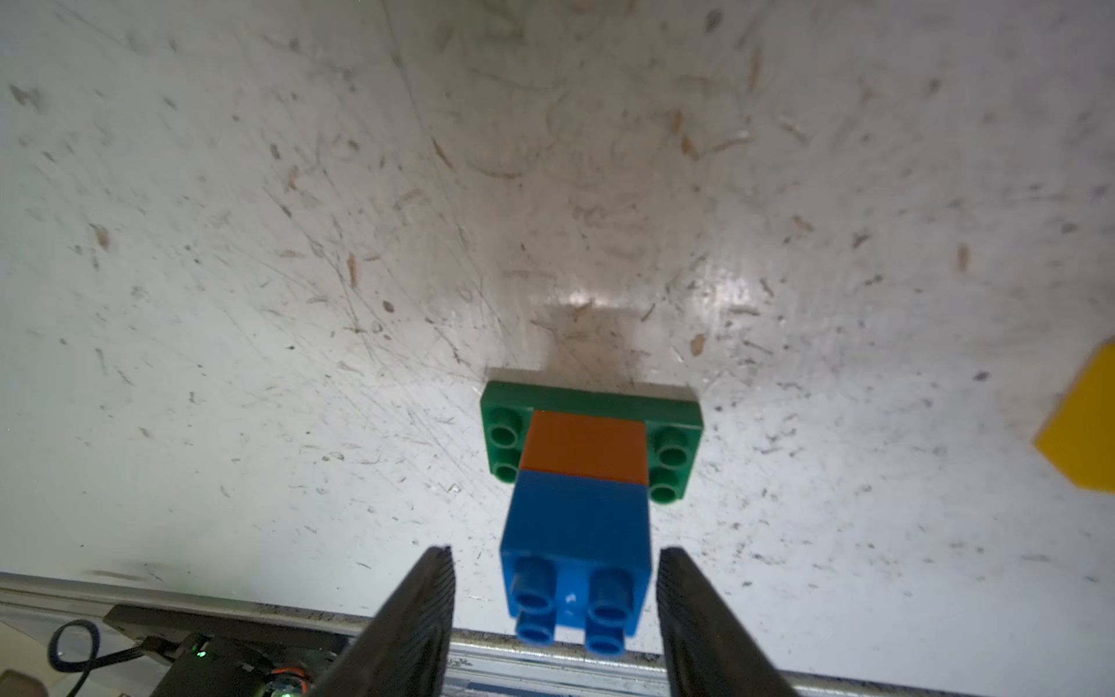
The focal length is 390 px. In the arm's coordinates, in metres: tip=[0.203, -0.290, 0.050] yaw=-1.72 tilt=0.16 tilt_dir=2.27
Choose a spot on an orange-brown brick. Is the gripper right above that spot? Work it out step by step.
Orange-brown brick: at (582, 446)
Spot straight below the gripper: (555, 568)
Offset right in the image ≈ 0.005 m
Offset up in the image ≈ 0.020 m
Image right, in the arm's axes = (cos(yaw), sin(yaw)) = (cos(-1.72), sin(-1.72)) = (-0.149, -0.989)
Image up, in the arm's axes = (-sin(yaw), cos(yaw)) = (0.989, -0.149)
Move = offset right · image right + offset up · image up = 0.005 · (-0.149, -0.989) + 0.020 · (0.989, -0.149) = (0.019, -0.008) m
Goal = tip + move = (0.203, -0.290) + (0.019, -0.008) = (0.222, -0.298) m
Length of the move = √(0.019² + (-0.008)²) = 0.021 m
Lined up (within 0.02 m)? 0.021 ≥ 0.02, so no
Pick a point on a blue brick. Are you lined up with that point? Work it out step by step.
Blue brick: at (575, 548)
Spot straight below the gripper: (555, 568)
Offset right in the image ≈ 0.004 m
Offset up in the image ≈ 0.019 m
Image right, in the arm's axes = (cos(yaw), sin(yaw)) = (cos(-1.72), sin(-1.72)) = (-0.149, -0.989)
Image up, in the arm's axes = (-sin(yaw), cos(yaw)) = (0.989, -0.149)
Move = offset right · image right + offset up · image up = 0.004 · (-0.149, -0.989) + 0.019 · (0.989, -0.149) = (0.018, -0.007) m
Goal = tip + move = (0.203, -0.290) + (0.018, -0.007) = (0.221, -0.297) m
Length of the move = √(0.018² + (-0.007)²) = 0.019 m
Lined up (within 0.02 m)? 0.019 < 0.02, so yes
